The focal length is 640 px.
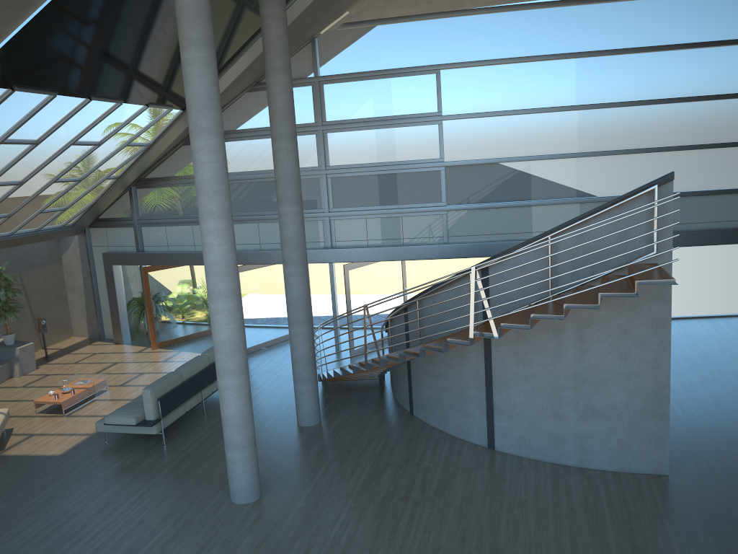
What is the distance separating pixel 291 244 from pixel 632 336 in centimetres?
482

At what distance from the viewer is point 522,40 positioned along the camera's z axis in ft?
40.0

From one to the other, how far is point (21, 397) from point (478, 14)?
11.4 meters

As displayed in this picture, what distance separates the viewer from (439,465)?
331 inches

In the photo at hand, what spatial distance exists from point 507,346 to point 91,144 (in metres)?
8.07

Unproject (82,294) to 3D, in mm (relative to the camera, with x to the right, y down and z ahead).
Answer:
(-7379, 455, 16463)

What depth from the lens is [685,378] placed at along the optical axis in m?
10.9

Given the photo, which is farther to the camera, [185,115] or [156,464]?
[185,115]

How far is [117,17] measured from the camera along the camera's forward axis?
8171 mm

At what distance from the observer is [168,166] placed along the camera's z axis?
47.6 ft

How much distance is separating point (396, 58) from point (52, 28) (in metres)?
6.72

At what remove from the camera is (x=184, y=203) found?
14512 millimetres

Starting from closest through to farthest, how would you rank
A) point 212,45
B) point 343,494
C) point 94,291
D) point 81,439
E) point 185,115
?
point 212,45 → point 343,494 → point 81,439 → point 185,115 → point 94,291

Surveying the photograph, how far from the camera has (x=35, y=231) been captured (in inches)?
552

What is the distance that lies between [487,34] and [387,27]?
6.38 feet

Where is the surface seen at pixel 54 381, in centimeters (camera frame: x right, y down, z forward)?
(-645, 215, 1311)

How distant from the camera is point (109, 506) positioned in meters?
7.92

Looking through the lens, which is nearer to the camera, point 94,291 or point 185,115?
point 185,115

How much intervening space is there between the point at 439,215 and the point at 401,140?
168 centimetres

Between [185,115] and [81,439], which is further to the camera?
[185,115]

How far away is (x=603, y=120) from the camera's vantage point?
12.3 m

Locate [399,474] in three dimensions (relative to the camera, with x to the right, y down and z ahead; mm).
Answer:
(395, 2542, 8241)

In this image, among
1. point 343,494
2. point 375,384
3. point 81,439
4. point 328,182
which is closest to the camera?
point 343,494
